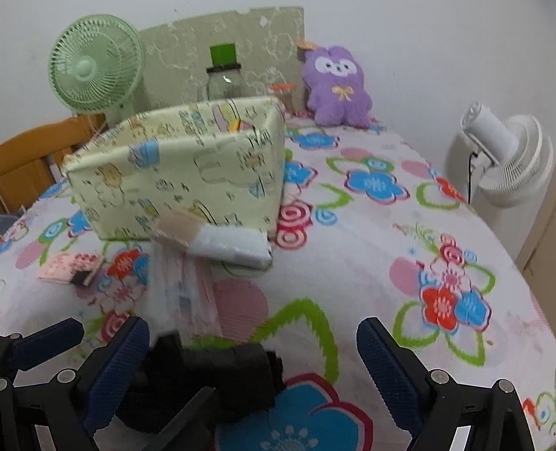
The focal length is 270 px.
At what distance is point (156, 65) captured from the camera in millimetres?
547

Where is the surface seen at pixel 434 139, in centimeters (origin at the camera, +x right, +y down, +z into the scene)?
(47.0, -26.2, 67.3)

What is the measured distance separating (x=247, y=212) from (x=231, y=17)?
0.569 meters

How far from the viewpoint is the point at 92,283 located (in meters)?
0.198

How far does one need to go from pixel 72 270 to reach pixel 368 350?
25.3 centimetres

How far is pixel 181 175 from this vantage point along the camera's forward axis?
0.643ft

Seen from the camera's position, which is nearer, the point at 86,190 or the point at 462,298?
the point at 462,298

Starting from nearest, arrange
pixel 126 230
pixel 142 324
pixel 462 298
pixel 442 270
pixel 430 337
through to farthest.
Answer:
pixel 142 324, pixel 430 337, pixel 462 298, pixel 442 270, pixel 126 230

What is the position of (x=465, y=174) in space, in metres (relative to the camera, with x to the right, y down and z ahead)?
(0.634, -0.181, 0.733)

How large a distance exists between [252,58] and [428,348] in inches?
25.93

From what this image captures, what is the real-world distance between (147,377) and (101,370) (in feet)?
0.146

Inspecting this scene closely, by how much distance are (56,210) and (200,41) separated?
503mm

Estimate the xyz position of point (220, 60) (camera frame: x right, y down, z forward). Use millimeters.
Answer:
(-104, -329, 451)

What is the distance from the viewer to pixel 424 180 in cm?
32.5

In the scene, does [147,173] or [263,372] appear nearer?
[263,372]

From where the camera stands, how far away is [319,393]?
126mm

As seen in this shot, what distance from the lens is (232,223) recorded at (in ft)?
0.722

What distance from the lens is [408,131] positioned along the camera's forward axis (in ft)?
2.183

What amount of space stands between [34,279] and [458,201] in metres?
0.507

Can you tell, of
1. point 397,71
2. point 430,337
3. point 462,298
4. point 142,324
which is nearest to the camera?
point 142,324

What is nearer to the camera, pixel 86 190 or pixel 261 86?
pixel 86 190

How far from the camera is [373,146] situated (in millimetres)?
421

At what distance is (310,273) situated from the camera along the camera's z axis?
201 millimetres
